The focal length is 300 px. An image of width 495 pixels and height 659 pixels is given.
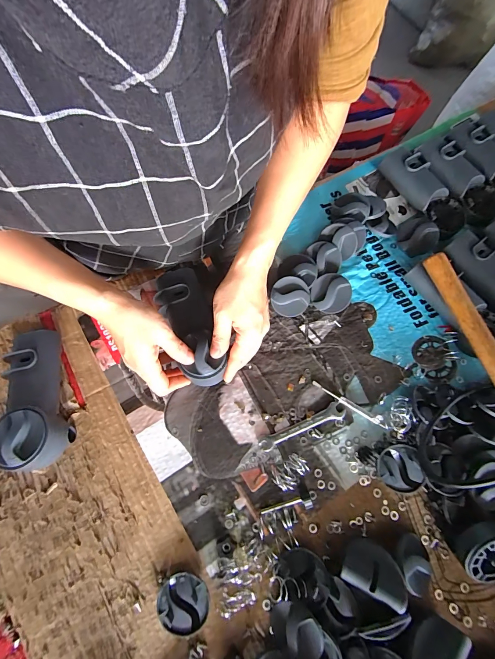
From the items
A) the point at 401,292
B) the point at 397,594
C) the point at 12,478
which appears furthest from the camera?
the point at 401,292

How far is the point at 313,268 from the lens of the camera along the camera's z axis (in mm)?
442

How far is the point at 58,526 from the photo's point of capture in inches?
13.96

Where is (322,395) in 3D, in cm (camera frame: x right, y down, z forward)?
(10.1, 8.8, 41.1)

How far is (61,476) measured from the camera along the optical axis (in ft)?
1.215

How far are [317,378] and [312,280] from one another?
0.141 meters

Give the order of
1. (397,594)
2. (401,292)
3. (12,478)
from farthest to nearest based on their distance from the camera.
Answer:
(401,292) → (12,478) → (397,594)

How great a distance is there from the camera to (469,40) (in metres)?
1.472

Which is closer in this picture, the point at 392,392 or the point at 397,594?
the point at 397,594

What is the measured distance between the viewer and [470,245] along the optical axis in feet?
1.472

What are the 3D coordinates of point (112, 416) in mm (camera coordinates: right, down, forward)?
(-175, 113, 394)

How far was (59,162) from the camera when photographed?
0.166 metres

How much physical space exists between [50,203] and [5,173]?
0.025m

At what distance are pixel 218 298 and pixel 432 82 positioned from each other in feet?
6.917

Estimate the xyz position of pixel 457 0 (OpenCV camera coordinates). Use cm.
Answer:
(102.1, -160.0, 147.9)

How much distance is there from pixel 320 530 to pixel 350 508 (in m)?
0.046

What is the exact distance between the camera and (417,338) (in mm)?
443

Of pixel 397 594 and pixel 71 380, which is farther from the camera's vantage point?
pixel 71 380

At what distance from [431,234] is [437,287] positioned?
11.1 cm

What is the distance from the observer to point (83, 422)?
0.391m

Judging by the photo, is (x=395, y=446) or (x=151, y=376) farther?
(x=395, y=446)

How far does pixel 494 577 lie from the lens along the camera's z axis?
34.0 centimetres

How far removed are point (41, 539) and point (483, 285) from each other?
65.6 cm
